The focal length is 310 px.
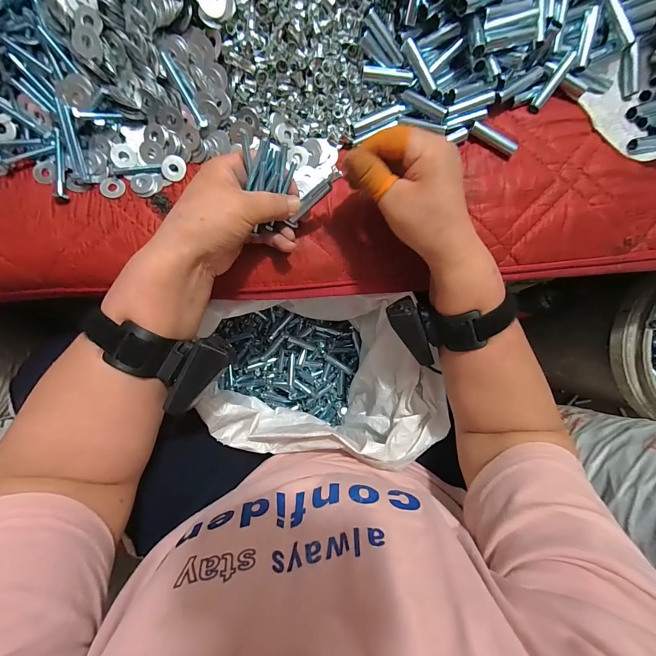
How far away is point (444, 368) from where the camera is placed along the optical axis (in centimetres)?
30.8

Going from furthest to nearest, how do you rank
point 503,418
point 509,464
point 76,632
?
point 503,418
point 509,464
point 76,632

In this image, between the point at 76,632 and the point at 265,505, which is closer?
the point at 76,632

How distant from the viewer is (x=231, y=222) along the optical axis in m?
0.238

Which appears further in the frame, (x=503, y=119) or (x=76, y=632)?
(x=503, y=119)

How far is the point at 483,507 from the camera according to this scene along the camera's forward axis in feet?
0.803

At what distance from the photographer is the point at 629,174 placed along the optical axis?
31.6 cm

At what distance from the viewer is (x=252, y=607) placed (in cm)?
18.9

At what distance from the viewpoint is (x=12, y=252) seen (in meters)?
0.294

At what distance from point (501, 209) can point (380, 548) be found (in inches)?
12.54

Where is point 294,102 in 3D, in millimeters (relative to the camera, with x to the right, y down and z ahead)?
(-32, -214, 294)

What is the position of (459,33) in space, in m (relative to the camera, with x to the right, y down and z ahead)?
(0.120, -0.267, 0.282)

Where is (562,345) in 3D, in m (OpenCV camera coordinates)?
(0.496, 0.037, 0.656)

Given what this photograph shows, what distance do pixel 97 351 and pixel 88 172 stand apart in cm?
18.5

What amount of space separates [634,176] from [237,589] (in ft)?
1.659

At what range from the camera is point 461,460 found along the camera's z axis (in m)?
0.318

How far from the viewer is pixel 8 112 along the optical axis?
0.280 m

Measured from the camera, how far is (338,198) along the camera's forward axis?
1.022 feet

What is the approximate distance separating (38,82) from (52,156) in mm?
58

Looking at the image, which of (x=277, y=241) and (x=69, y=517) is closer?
(x=69, y=517)

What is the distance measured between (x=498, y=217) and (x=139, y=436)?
1.273 feet

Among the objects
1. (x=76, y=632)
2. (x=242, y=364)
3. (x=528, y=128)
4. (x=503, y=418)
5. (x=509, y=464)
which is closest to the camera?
(x=76, y=632)

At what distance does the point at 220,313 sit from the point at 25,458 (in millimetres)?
199
